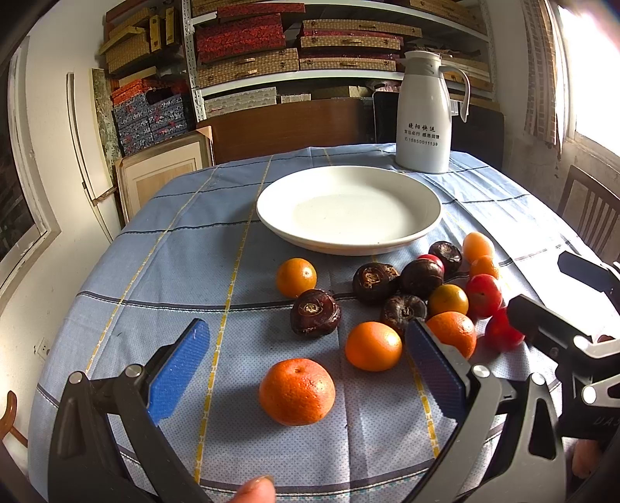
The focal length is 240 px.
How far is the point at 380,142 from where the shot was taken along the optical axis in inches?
43.94

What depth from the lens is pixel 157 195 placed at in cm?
51.1

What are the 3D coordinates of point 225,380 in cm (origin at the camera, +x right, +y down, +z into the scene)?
(-6.3, 9.8, 15.9)

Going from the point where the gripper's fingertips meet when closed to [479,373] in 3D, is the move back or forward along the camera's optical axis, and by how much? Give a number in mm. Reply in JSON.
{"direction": "back", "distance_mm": 72}

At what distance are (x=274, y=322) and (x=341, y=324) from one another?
0.058 meters

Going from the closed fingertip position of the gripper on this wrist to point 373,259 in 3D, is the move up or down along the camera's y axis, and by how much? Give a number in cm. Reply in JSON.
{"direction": "up", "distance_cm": 3.0}

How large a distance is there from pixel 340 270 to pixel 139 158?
4.553 feet

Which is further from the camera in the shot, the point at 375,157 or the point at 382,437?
the point at 375,157

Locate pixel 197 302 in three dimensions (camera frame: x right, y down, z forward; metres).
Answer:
(-0.116, 0.050, 0.230)

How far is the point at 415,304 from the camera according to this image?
17.6 centimetres

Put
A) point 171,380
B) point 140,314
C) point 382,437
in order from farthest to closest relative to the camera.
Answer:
point 140,314 > point 382,437 > point 171,380

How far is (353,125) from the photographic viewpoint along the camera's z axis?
1129 millimetres

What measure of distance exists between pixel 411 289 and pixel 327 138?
1.175 metres

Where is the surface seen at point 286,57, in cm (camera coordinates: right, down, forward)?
(-10.0, -99.5, 89.1)

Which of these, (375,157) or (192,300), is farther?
(375,157)

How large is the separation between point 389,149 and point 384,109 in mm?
605

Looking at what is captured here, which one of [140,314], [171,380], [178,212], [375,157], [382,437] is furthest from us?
[375,157]

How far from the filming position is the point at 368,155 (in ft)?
1.910

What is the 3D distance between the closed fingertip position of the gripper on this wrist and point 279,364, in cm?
3.7

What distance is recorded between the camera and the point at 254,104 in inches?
41.92

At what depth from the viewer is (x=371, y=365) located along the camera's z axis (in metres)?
0.144

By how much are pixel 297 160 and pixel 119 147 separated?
1336mm

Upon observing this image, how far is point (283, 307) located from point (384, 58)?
55.84 inches

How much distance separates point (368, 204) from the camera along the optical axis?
0.353 metres

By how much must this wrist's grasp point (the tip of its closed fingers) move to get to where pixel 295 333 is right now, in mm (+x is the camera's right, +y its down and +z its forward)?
(-9, 32, 63)

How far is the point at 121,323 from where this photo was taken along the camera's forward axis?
204 millimetres

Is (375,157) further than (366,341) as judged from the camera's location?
Yes
